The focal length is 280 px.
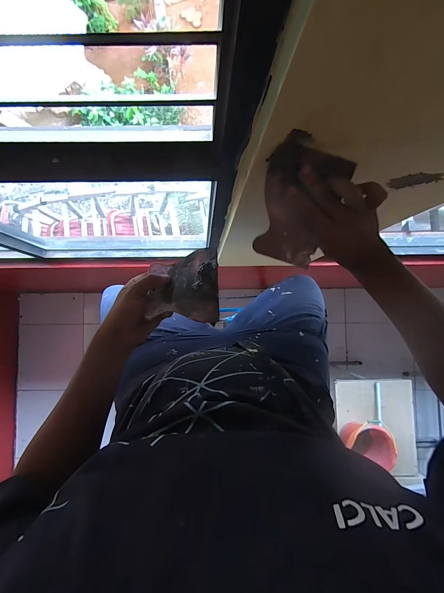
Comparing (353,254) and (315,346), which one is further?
(315,346)

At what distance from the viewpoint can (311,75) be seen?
692 millimetres

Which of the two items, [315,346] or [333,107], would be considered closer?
[315,346]

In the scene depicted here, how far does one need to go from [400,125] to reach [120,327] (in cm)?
69.2

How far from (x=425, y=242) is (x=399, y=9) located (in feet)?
3.068

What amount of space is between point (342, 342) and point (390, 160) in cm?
221.6

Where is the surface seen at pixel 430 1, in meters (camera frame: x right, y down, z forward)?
(0.352, -0.504, 0.505)

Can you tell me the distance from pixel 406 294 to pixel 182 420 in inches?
12.71

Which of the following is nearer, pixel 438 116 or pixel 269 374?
pixel 269 374

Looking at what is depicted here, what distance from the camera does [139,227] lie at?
1972 millimetres

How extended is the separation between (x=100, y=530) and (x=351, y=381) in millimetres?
1980

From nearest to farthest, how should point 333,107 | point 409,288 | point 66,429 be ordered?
point 66,429
point 409,288
point 333,107

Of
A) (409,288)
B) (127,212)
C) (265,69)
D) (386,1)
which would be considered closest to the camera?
(265,69)

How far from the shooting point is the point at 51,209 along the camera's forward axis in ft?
7.604

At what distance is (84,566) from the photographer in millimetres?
169

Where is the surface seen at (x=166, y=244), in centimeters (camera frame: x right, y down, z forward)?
(-23.9, -21.5, 113.6)

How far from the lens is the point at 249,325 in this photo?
1.886 ft

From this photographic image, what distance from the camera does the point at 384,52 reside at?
1.924ft

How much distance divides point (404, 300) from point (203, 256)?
0.898 feet

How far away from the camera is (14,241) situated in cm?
89.7

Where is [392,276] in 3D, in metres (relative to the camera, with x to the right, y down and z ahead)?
(0.222, -0.025, 0.387)

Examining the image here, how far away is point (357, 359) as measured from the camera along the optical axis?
8.349ft

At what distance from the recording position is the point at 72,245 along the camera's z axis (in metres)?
1.088
